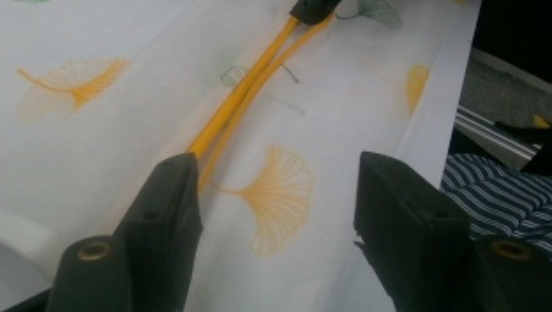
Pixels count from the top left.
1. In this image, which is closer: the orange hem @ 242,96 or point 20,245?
point 20,245
